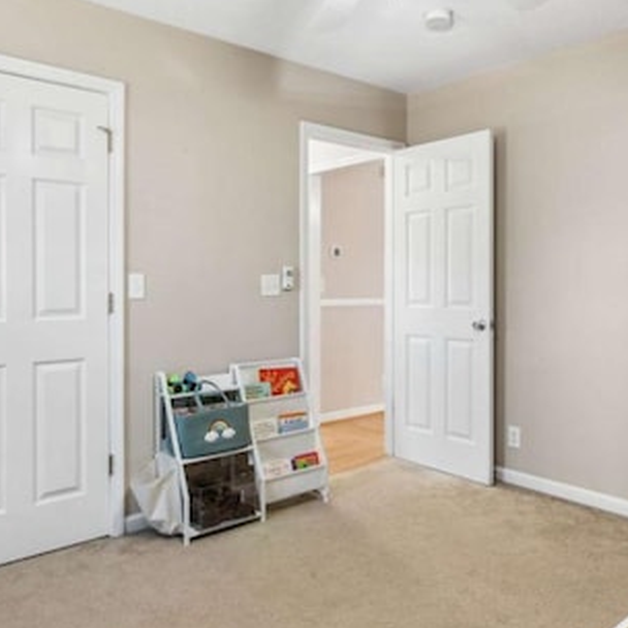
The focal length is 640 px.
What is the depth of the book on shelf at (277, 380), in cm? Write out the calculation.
Endpoints: (258, 380), (301, 380)
Physical size ≈ 23.4 cm
Size in the image = 301 - 258 = 43 px
Distance = focal length * physical size / size in the image = 640 * 23.4 / 43 = 348.3 cm
